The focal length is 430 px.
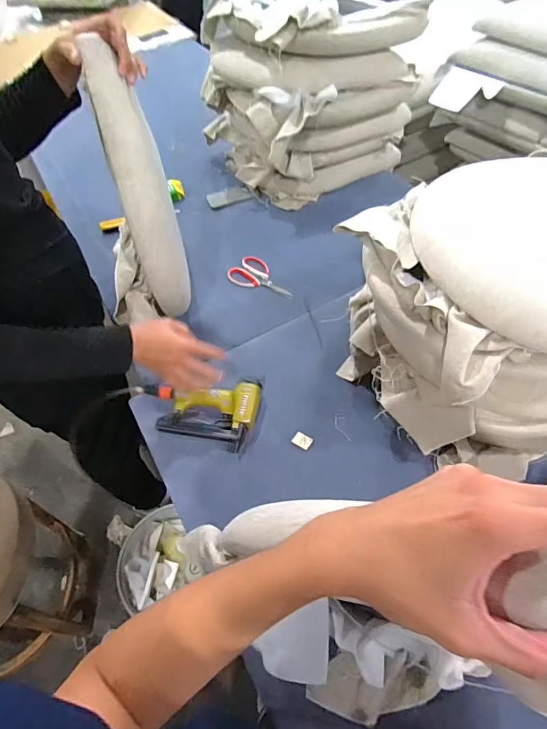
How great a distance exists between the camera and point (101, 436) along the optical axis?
1047mm

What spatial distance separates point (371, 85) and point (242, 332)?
76.8 cm

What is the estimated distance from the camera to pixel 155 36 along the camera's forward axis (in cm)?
228.6

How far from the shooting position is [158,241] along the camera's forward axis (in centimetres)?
75.7

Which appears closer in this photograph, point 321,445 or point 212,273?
point 321,445

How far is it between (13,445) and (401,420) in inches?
67.32

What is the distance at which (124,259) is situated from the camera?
30.77 inches

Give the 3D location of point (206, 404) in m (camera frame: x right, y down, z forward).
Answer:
(-0.137, 0.083, 0.879)

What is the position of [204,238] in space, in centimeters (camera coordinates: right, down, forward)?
(-19.5, -35.7, 120.5)

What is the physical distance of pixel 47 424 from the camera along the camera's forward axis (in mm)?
958

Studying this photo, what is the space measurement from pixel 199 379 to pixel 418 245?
438 mm

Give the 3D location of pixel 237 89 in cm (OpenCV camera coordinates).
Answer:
(-9.9, -75.3, 116.8)

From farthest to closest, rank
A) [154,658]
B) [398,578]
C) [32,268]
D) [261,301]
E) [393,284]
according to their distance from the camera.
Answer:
1. [261,301]
2. [32,268]
3. [393,284]
4. [154,658]
5. [398,578]

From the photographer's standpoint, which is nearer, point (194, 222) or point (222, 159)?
point (194, 222)

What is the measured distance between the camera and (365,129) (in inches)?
49.07

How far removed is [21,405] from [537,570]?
0.97 m

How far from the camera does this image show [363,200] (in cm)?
129.6

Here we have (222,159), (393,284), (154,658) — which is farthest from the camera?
(222,159)

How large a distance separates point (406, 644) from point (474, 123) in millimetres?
1551

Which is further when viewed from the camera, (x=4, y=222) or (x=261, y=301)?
(x=261, y=301)

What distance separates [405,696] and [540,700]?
0.50 meters

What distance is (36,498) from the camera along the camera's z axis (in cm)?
159.9

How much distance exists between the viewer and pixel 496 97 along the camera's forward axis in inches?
52.33
